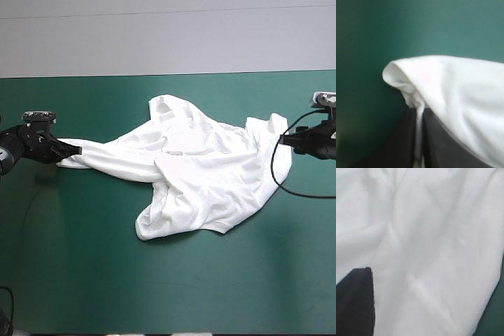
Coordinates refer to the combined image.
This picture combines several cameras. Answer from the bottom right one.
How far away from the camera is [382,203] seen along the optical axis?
0.317 m

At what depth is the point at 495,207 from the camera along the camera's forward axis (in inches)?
11.45

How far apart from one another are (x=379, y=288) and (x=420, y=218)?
64mm

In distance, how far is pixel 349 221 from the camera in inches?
12.57

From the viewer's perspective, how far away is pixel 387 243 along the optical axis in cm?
30.5

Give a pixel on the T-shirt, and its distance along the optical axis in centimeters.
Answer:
[444,184], 30.8 centimeters

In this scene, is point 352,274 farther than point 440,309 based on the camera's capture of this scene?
No

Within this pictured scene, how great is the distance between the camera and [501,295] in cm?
28.0

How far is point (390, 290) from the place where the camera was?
294 mm

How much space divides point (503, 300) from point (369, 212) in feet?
0.428

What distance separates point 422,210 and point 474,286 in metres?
0.077

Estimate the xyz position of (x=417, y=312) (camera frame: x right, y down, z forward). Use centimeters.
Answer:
(-0.2, 4.3, 28.2)

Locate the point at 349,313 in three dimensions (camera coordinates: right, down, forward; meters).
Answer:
(-0.018, 0.015, 0.098)

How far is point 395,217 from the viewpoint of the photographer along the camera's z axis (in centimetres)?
31.0

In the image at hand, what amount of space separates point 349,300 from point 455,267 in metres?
0.191

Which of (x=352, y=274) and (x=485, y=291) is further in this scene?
(x=485, y=291)

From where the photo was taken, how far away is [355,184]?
0.328 metres
